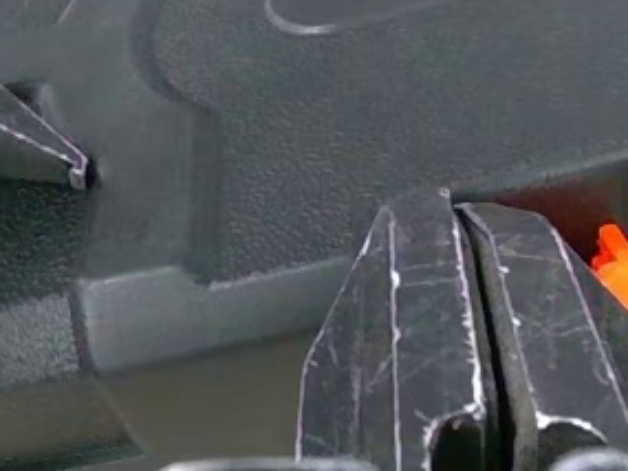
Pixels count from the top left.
Prompt: distance from camera to the spot at pixel <428, 313>?
Response: It's about 73 millimetres away.

Prompt: Identify the one closer to the camera: the spot at pixel <206, 40> or the spot at pixel <314, 181>.
Response: The nearer one is the spot at pixel <314, 181>.

Prompt: Distance of the spot at pixel <375, 373> relative to the spot at pixel <314, 181>?
Response: It's about 55 millimetres.

Prompt: Depth-wise, which is further back, the spot at pixel <228, 117> or the spot at pixel <375, 373>?
Response: The spot at pixel <228, 117> is further.

Prompt: quick q: the spot at pixel <9, 456> under 82 millimetres from the cam?
Response: nope

